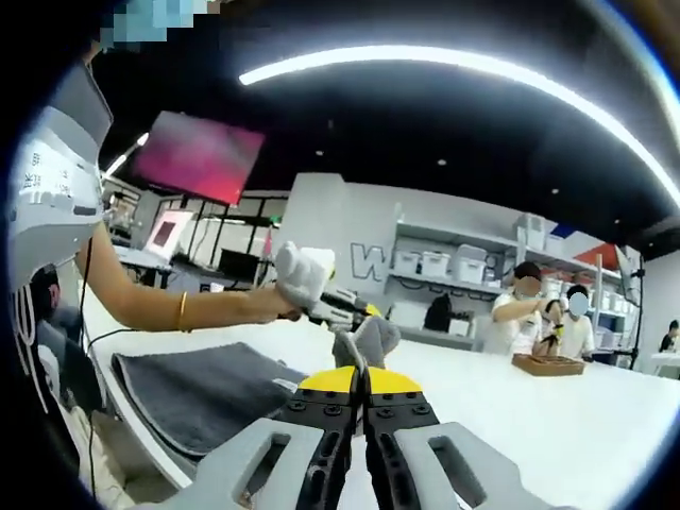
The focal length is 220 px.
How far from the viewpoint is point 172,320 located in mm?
236

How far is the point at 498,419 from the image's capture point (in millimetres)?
309

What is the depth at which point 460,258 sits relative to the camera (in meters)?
2.215

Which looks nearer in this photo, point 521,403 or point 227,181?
point 521,403

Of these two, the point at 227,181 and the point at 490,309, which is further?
the point at 490,309

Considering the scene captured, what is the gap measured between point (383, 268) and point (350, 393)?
2.840 meters

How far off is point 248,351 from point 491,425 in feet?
1.892

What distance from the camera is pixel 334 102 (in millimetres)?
2087

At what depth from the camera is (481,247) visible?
97.29 inches

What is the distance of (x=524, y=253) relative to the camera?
7.125ft

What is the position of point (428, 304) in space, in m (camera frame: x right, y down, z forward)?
(0.951, 0.489, 2.647)

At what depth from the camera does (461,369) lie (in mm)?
726

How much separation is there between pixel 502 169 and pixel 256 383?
3.369m

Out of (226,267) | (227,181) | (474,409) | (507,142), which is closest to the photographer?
(474,409)

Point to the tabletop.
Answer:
[563,409]

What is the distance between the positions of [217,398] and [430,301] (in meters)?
2.691

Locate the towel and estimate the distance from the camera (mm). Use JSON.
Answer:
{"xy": [191, 393], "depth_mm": 225}

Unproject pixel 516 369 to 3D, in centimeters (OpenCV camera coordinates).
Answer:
(75.7, 47.9, 74.4)

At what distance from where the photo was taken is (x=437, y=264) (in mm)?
2258
